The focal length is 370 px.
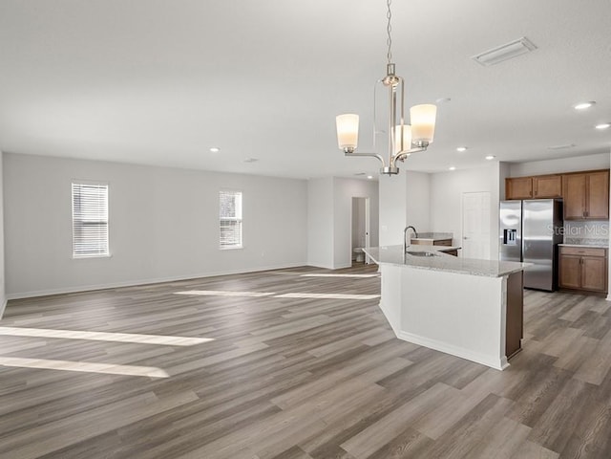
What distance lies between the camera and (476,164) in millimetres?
7797

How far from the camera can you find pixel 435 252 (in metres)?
4.96

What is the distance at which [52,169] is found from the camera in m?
6.56

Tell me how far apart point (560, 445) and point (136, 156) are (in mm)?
6870

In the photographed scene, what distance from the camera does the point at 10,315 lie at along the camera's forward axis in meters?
5.23

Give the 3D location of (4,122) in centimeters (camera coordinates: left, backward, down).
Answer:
(351, -425, -124)

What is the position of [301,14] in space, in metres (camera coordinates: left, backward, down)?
(0.02, -2.04, -1.20)

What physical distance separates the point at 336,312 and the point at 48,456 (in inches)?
146

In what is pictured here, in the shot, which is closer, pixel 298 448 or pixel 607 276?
pixel 298 448

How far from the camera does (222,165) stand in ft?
25.4

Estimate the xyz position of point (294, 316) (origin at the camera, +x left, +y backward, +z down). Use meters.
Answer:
(0.15, -5.04, 1.20)

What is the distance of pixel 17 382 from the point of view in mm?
3080

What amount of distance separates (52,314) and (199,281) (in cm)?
300

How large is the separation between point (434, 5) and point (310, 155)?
14.9 feet

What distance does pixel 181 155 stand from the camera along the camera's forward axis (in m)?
6.49

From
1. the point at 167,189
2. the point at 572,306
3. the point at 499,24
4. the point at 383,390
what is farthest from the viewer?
the point at 167,189

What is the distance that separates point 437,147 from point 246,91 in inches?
145

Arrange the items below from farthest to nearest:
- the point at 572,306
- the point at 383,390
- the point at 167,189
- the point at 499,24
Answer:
the point at 167,189 → the point at 572,306 → the point at 383,390 → the point at 499,24

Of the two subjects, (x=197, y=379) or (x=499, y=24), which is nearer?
(x=499, y=24)

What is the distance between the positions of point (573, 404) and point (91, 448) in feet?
10.8

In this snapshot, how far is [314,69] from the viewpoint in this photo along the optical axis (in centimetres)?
280

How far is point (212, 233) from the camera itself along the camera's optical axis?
865cm
